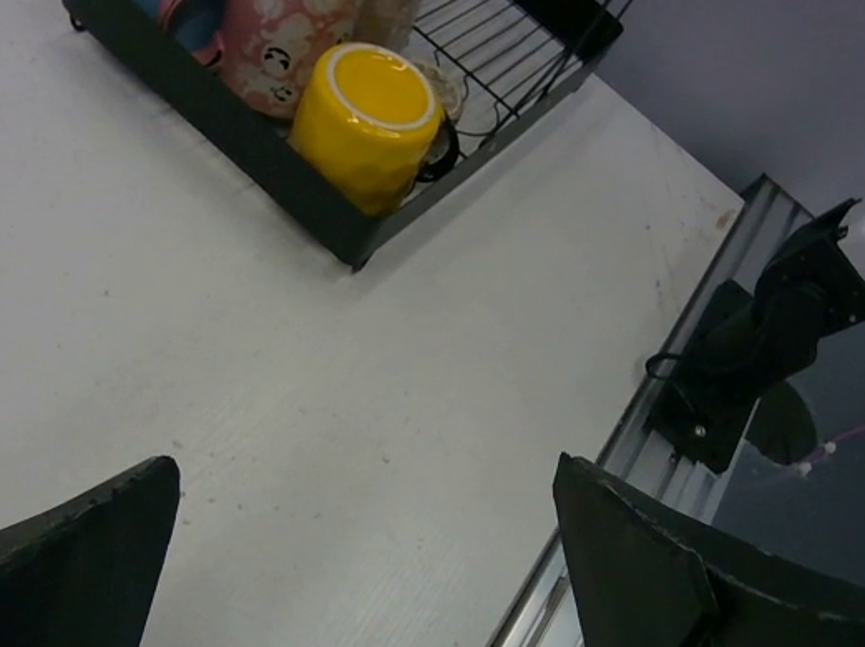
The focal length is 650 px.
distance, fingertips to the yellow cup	28.8 centimetres
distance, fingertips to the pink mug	36.1 centimetres
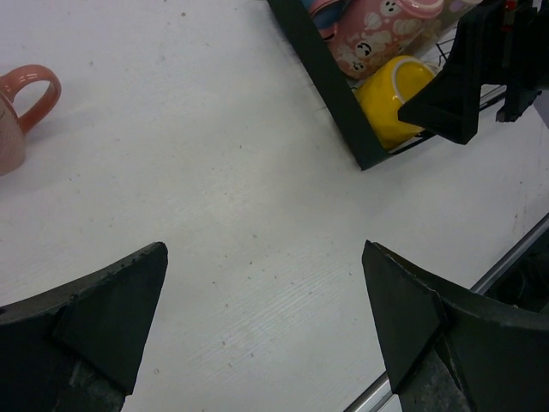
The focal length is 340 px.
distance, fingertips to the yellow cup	28.9 centimetres
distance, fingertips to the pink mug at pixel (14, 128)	24.6 centimetres
